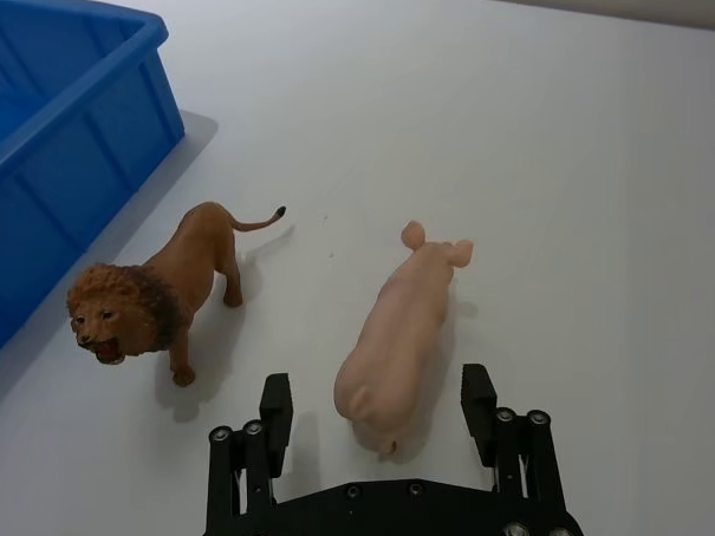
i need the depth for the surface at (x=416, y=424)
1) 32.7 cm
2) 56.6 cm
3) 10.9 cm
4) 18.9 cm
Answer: 4)
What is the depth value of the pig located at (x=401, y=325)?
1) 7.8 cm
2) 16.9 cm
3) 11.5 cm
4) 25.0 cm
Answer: 2)
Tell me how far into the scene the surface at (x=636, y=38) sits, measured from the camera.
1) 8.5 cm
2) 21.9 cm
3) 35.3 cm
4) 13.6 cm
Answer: 3)
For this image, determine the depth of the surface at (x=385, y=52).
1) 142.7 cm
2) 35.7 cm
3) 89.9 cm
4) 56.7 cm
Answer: 2)
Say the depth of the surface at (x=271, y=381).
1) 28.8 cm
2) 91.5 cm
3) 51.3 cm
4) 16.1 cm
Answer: 4)
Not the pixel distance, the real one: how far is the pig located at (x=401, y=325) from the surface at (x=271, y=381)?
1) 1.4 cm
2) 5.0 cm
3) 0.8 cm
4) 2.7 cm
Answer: 2)
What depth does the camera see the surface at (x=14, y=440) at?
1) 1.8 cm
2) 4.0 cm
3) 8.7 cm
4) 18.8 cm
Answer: 4)
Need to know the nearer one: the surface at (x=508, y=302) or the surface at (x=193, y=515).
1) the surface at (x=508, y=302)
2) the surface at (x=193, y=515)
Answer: 2)
